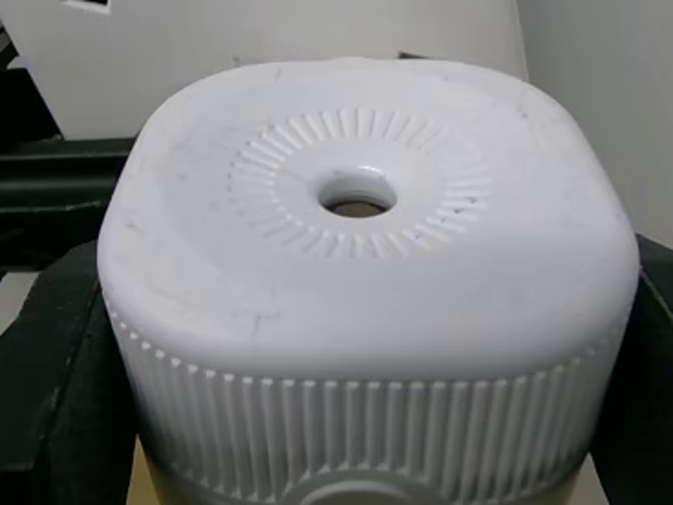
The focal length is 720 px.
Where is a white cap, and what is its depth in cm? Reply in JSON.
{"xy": [370, 388], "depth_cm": 6.3}
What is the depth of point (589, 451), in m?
0.085
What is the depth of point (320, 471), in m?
0.068
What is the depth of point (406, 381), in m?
0.063
